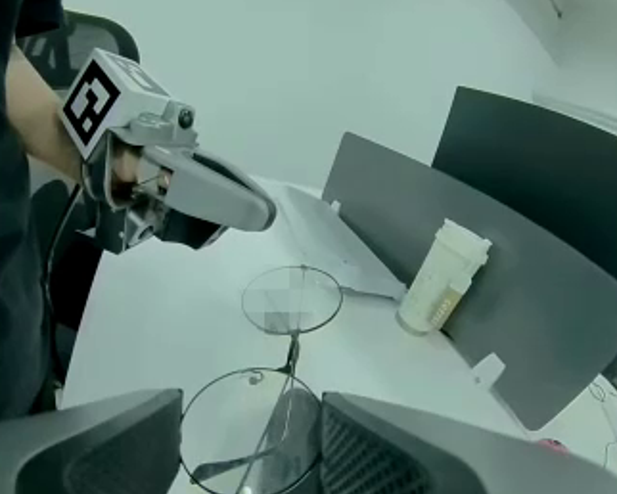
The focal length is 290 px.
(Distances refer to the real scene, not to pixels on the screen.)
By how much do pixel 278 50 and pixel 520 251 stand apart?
35.61 inches

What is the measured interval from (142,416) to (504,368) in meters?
0.518

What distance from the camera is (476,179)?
2.086 feet

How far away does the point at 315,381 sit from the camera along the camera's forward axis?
33.5 centimetres

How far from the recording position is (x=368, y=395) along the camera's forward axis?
1.137ft

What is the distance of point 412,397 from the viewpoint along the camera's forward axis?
0.371 m

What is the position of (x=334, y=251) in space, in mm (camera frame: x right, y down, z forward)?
(51, 9, 566)

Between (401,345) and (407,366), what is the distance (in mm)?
46

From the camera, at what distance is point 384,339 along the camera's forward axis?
463 mm

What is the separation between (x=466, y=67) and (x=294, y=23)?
2.469ft

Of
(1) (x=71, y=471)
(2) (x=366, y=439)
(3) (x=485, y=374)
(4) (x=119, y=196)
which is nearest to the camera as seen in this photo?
(1) (x=71, y=471)

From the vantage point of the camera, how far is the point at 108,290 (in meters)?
0.317

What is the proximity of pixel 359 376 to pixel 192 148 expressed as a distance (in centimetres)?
34.0

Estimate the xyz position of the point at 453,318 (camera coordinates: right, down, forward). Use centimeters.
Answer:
(26.9, 13.0, 51.4)

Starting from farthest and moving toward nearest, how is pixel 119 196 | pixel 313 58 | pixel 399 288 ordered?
pixel 313 58 → pixel 399 288 → pixel 119 196

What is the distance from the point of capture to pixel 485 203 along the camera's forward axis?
18.88 inches

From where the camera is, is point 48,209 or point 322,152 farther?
point 322,152

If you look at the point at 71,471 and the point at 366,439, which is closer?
the point at 71,471

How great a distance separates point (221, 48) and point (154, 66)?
22.8cm

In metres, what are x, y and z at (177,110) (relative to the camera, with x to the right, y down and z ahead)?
(-0.105, -0.115, 0.209)

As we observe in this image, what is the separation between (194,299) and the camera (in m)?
0.375

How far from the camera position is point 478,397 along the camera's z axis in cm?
41.3
